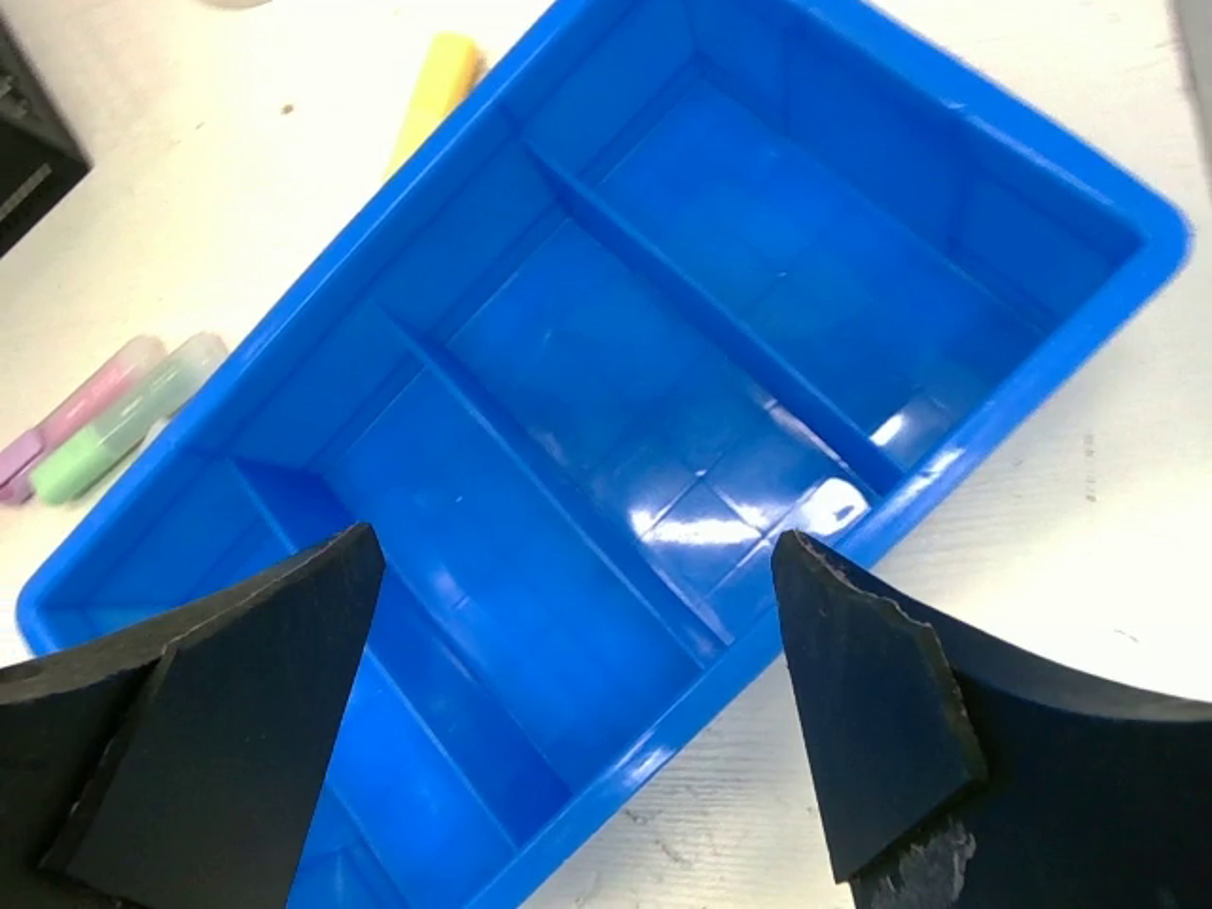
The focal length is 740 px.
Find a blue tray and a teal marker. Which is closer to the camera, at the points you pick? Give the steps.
Blue tray: at (733, 269), depth: about 29.5 cm
Teal marker: at (124, 425), depth: about 35.9 cm
Comparison: 29.5 < 35.9
Closer: blue tray
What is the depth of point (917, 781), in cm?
8.3
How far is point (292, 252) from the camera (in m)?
0.365
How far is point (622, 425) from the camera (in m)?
0.299
